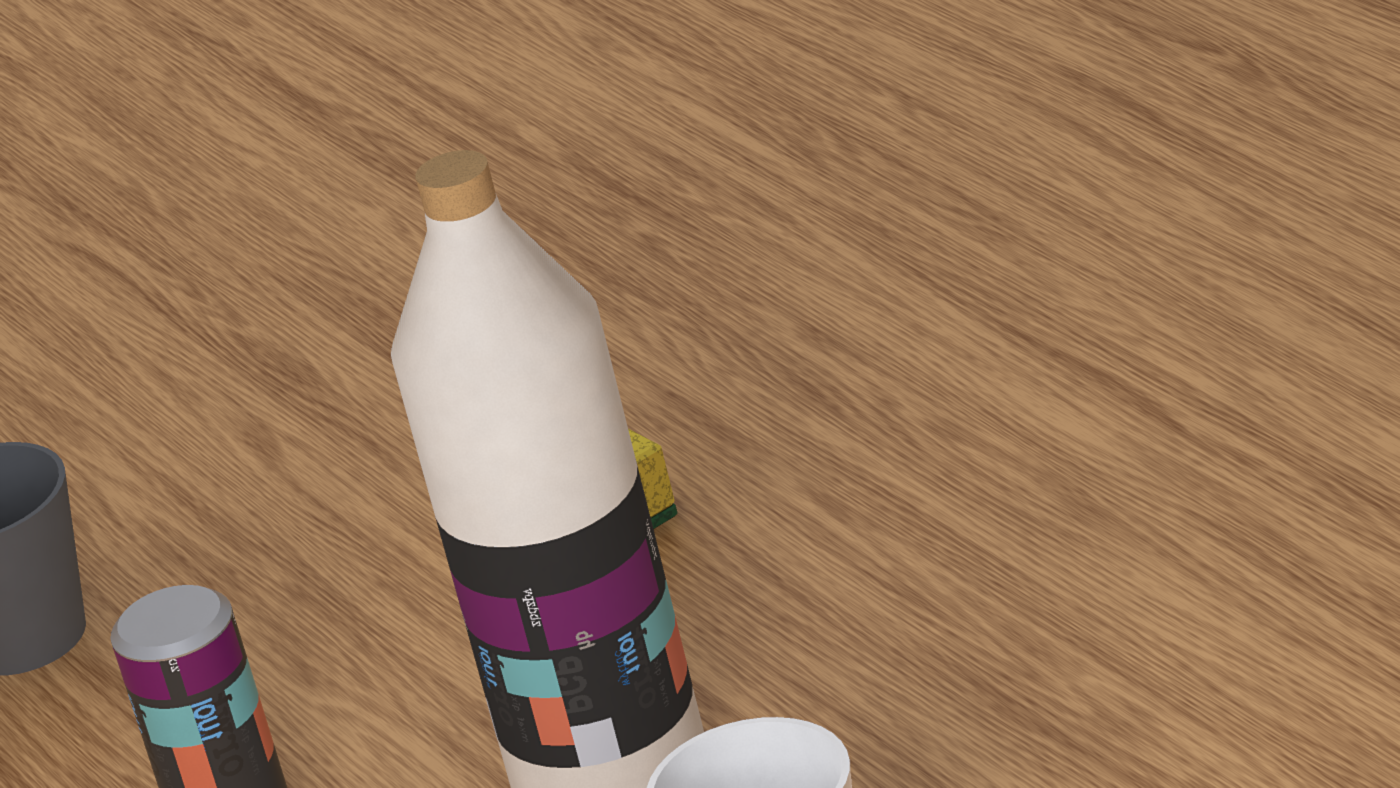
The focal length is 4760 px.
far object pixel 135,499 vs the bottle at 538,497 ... Pixel 135,499.
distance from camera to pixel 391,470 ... 2.35 m.
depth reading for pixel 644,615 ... 2.01 m.
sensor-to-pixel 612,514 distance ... 1.98 m.
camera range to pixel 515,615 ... 1.99 m.
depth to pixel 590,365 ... 1.95 m.
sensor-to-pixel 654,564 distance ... 2.02 m.
